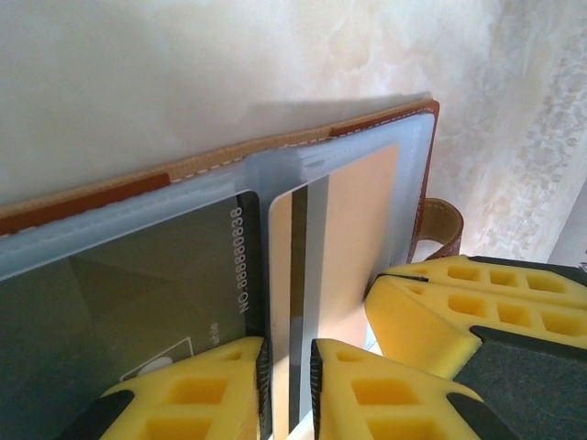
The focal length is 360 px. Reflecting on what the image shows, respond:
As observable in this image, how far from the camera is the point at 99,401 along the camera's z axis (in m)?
0.060

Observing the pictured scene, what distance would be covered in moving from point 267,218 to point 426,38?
0.085 meters

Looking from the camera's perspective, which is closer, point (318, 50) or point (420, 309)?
point (318, 50)

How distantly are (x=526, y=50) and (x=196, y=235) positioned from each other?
193 millimetres

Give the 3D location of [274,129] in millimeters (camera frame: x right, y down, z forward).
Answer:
(-3, -22, 83)

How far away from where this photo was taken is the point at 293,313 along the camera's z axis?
91 mm

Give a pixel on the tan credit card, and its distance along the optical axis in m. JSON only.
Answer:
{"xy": [353, 229], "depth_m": 0.100}

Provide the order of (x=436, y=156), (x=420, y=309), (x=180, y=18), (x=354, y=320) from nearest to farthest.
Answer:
(x=180, y=18) < (x=420, y=309) < (x=354, y=320) < (x=436, y=156)

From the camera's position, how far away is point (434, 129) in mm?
128

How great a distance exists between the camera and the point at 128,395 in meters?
0.062

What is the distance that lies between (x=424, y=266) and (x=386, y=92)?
6.1 cm

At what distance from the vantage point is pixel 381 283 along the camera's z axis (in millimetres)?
121

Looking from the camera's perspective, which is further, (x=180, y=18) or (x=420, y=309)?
(x=420, y=309)

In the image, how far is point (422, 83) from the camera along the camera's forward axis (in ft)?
0.395

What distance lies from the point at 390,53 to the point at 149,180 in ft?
0.259

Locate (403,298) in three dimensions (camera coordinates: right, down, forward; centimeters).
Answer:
(3.6, 2.3, 11.1)

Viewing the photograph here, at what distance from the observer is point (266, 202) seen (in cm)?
7.4

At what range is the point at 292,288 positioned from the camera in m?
0.087
